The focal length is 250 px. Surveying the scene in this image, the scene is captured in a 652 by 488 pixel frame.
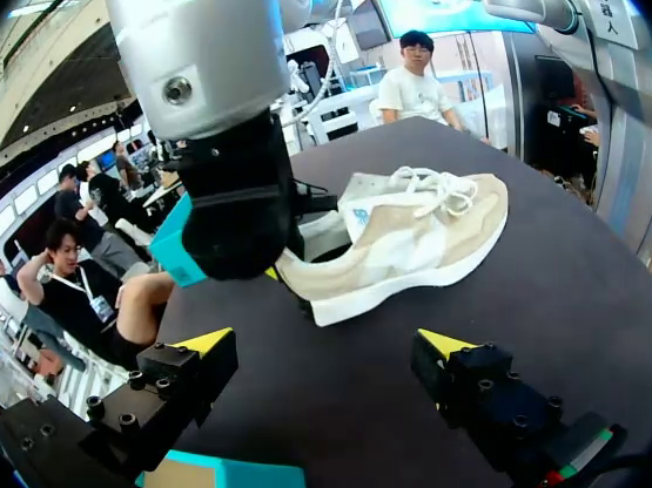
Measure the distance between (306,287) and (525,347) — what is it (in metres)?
0.28

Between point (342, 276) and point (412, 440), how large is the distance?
0.662ft

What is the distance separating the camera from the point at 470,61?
235.1 centimetres

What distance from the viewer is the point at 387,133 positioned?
0.89 metres

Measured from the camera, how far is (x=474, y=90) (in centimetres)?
202.3

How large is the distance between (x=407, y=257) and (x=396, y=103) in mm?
1354

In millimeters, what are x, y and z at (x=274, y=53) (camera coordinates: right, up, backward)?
(-26, 97, -98)

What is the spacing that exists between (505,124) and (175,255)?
232.5cm

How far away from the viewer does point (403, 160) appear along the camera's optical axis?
66.7cm

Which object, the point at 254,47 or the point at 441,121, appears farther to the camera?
the point at 441,121

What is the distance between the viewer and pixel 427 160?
62.7 centimetres

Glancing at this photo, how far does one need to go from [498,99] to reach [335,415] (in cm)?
243.3

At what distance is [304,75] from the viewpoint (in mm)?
2980

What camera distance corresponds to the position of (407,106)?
4.158ft

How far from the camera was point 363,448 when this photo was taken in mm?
202

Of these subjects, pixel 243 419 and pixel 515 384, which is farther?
pixel 243 419

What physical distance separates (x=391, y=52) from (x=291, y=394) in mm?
6148

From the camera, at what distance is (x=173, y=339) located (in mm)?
416

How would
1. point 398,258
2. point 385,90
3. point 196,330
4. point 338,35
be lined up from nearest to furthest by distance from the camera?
point 398,258 → point 196,330 → point 385,90 → point 338,35

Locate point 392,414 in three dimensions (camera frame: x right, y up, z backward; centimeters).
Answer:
(7.5, -19.2, -22.4)

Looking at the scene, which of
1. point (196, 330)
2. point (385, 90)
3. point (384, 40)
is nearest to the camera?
point (196, 330)

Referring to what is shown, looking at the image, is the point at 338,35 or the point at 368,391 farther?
the point at 338,35

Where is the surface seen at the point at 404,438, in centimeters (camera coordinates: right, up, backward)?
(8.5, -21.1, -19.8)
